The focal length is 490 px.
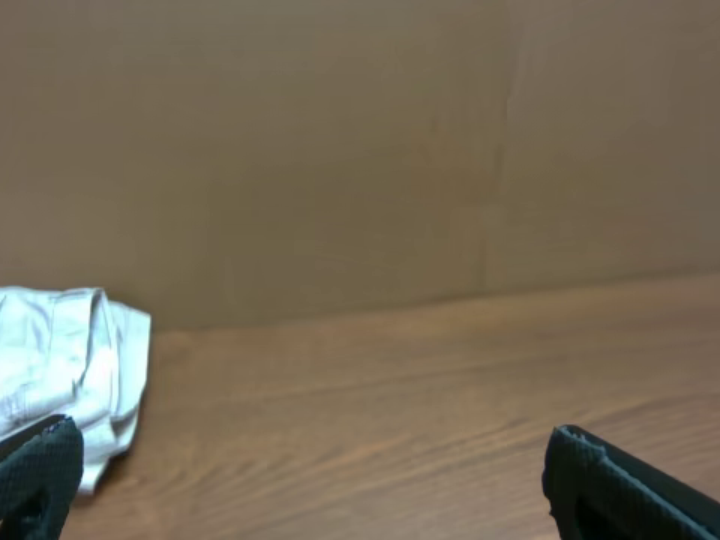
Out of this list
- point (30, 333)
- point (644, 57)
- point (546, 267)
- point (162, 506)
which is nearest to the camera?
point (162, 506)

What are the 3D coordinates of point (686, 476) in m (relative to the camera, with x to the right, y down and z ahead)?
(0.285, 0.181, 0.449)

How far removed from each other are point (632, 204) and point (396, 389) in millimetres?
478

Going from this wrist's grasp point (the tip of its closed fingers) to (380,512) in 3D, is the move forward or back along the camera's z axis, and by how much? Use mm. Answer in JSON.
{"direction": "forward", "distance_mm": 305}

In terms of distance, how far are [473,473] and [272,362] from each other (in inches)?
10.33

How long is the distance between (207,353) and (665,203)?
0.70 m

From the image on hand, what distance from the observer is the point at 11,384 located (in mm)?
429

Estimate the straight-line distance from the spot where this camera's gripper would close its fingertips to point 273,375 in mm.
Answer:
484

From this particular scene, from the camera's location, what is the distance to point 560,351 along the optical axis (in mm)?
623

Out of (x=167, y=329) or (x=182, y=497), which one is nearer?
(x=182, y=497)

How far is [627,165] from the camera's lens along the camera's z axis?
2.378ft

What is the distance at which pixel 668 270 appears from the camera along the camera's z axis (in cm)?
83.1

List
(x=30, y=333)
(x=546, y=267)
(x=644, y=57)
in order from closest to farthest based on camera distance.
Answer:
(x=30, y=333)
(x=644, y=57)
(x=546, y=267)

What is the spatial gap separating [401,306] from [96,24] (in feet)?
1.67

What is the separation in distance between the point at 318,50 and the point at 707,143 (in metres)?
0.59

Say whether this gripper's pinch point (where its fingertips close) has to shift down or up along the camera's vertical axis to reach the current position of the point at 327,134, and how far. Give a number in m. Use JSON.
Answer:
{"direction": "up", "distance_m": 0.197}

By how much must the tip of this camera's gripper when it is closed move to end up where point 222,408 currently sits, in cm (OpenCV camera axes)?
(-13.7, 11.3, 41.2)

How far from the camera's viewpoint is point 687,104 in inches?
27.83

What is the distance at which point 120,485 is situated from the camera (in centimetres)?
40.9

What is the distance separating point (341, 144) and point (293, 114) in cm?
6.9

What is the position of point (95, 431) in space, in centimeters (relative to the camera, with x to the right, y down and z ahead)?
(-22.3, 13.6, 38.9)

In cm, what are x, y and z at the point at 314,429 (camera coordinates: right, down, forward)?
(-4.7, 16.0, 48.4)

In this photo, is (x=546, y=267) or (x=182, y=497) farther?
(x=546, y=267)

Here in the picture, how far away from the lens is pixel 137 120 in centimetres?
51.8

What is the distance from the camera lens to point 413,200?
0.65m

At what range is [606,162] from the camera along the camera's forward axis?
713 mm
